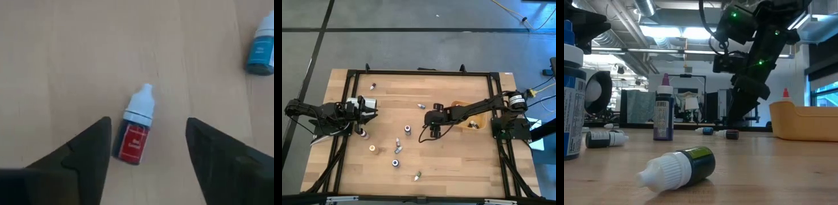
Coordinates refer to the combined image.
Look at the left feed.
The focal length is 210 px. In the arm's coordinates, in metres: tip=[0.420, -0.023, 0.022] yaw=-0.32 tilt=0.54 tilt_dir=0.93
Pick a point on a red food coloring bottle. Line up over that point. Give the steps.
Red food coloring bottle: pixel (136, 133)
Going straight down, the gripper lands at: (140, 132)
Offset right in the image ~ -0.003 m
Offset up in the image ~ -0.001 m
Image right, in the arm's axes = (cos(yaw), sin(yaw)) = (cos(-0.32), sin(-0.32)) = (0.949, -0.315)
Image up, in the arm's axes = (-sin(yaw), cos(yaw)) = (0.315, 0.949)
Move = offset right * image right + offset up * image up = -0.003 * (0.949, -0.315) + (-0.001) * (0.315, 0.949) = (-0.003, 0.000) m
Target = tip + move = (0.420, -0.023) + (-0.003, 0.000) = (0.417, -0.023) m
Distance to move = sqrt((-0.003)**2 + 0.000**2) = 0.003 m
Lined up already (within 0.02 m)? 0.003 < 0.02, so yes
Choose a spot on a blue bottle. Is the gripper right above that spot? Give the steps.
Blue bottle: pixel (264, 43)
Going straight down, the gripper lands at: (140, 132)
Offset right in the image ~ 0.089 m
Offset up in the image ~ 0.062 m
Image right, in the arm's axes = (cos(yaw), sin(yaw)) = (cos(-0.32), sin(-0.32)) = (0.949, -0.315)
Image up, in the arm's axes = (-sin(yaw), cos(yaw)) = (0.315, 0.949)
Move = offset right * image right + offset up * image up = 0.089 * (0.949, -0.315) + 0.062 * (0.315, 0.949) = (0.104, 0.031) m
Target = tip + move = (0.420, -0.023) + (0.104, 0.031) = (0.524, 0.008) m
Distance to move = sqrt(0.104**2 + 0.031**2) = 0.109 m
Lined up (within 0.02 m)? 0.109 >= 0.02, so no
